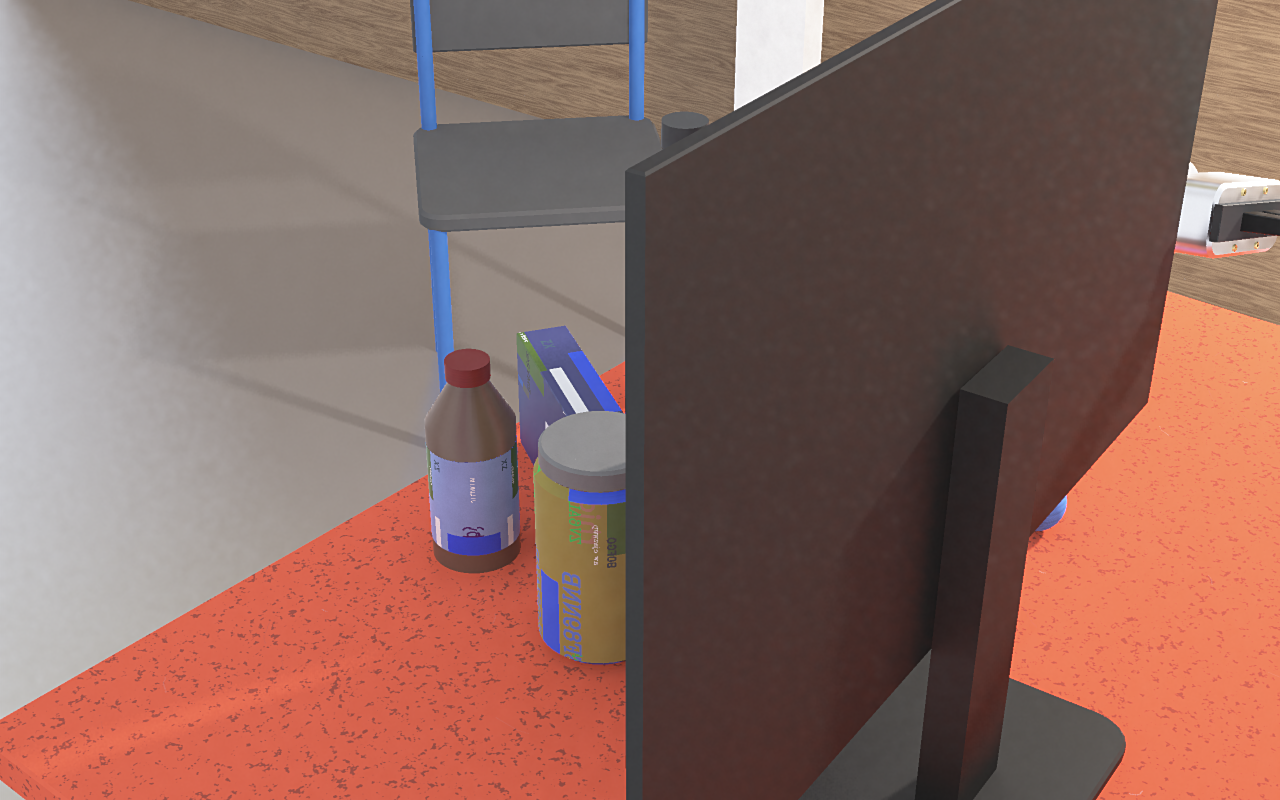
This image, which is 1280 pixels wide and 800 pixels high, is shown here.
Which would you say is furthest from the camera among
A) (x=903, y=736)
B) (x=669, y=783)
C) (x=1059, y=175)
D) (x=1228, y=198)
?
(x=1228, y=198)

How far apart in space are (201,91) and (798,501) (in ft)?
13.716

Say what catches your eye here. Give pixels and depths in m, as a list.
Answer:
- bottle [472, 469]: 1.135 m

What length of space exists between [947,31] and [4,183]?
3757mm

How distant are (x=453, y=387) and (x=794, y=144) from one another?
1.782 feet

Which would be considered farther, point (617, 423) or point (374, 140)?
point (374, 140)

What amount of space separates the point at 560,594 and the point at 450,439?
13.4 centimetres

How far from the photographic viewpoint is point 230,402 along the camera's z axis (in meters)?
3.189

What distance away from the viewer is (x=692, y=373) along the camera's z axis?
60.8cm

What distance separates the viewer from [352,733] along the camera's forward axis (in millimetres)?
1036

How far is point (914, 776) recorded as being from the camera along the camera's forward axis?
0.991m

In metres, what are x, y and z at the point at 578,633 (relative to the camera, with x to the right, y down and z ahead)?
(-0.038, 0.146, 1.076)

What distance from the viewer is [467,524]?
1157mm

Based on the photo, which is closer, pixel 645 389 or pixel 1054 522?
pixel 645 389

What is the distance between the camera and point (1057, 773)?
3.259 feet

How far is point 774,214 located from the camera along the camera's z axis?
0.625 m

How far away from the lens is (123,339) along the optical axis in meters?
3.400

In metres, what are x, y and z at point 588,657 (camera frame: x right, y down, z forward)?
(-0.032, 0.162, 1.083)
